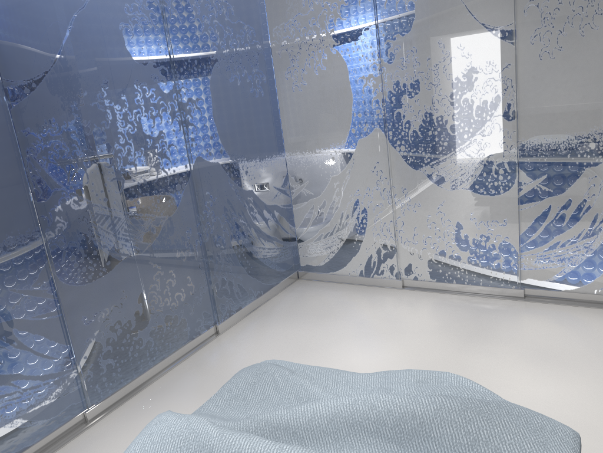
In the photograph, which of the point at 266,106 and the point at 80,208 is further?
the point at 266,106

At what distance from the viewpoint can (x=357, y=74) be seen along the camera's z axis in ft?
12.0

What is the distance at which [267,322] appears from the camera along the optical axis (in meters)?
3.69

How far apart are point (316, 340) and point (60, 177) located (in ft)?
5.85

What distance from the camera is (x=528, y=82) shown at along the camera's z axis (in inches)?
125

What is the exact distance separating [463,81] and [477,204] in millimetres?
813

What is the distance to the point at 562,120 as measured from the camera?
3126 mm

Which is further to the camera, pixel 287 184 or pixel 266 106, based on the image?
pixel 287 184

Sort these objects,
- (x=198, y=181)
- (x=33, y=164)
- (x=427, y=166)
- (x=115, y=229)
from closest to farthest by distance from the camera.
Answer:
(x=33, y=164) → (x=115, y=229) → (x=198, y=181) → (x=427, y=166)

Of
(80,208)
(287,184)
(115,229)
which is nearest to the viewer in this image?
(80,208)

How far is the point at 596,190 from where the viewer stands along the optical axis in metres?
3.14

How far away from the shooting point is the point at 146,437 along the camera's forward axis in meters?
1.69

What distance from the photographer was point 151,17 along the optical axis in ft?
9.99

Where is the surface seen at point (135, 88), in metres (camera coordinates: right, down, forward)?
(-0.94, -0.78, 2.96)

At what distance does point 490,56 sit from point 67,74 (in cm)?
242

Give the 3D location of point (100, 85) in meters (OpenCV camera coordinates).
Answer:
(-1.06, -0.75, 2.76)

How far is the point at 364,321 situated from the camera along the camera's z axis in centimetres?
352

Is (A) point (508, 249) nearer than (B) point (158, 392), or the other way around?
(B) point (158, 392)

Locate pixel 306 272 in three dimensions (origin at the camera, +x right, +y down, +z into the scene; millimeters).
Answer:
(42, 383, 4385)

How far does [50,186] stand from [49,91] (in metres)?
0.46

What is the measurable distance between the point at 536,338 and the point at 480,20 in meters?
1.92

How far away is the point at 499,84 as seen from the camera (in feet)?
10.6

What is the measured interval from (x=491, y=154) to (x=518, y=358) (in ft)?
4.25
